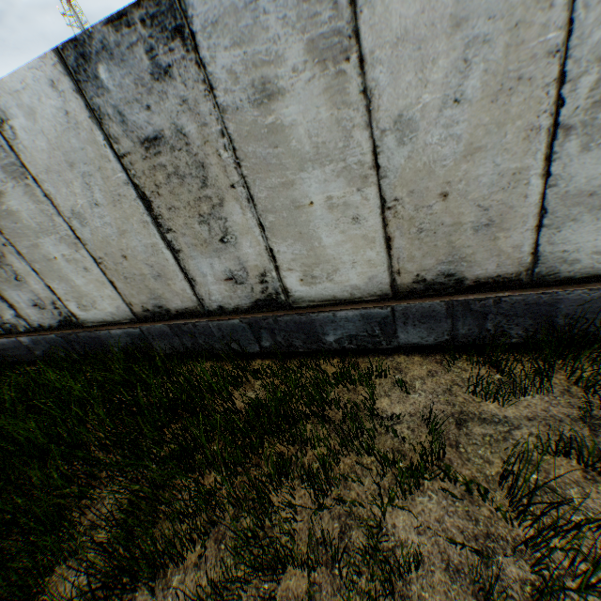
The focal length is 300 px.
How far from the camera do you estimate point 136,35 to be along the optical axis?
7.79 feet

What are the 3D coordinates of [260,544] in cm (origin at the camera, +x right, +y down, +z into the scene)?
(-30, 183, 226)

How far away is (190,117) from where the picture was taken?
2648 mm

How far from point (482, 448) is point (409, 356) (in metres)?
1.24

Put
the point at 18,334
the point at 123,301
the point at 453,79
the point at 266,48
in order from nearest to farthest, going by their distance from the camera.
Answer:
the point at 453,79
the point at 266,48
the point at 123,301
the point at 18,334

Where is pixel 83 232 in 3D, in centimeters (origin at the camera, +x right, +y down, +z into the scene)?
(-270, -84, 373)

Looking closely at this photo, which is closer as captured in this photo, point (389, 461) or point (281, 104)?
point (281, 104)

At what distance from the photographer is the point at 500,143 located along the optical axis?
2256mm

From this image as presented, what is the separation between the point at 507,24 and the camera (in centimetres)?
189

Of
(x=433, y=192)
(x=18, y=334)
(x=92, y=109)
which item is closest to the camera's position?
(x=433, y=192)

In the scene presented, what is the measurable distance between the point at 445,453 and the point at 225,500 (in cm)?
209

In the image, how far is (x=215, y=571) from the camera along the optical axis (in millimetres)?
2438

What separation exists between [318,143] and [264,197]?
2.36 ft

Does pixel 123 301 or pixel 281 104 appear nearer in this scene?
pixel 281 104

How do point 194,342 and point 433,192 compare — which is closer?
point 433,192

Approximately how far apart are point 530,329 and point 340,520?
8.54 feet

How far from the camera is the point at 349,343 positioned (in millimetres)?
3766

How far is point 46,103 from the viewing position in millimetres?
2867

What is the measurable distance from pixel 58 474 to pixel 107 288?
2.29m

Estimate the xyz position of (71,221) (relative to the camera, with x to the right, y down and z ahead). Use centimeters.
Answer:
(-279, -97, 366)

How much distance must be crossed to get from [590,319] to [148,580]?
14.7 ft

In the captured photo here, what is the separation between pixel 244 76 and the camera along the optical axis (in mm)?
2373

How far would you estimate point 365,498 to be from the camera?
8.41 feet
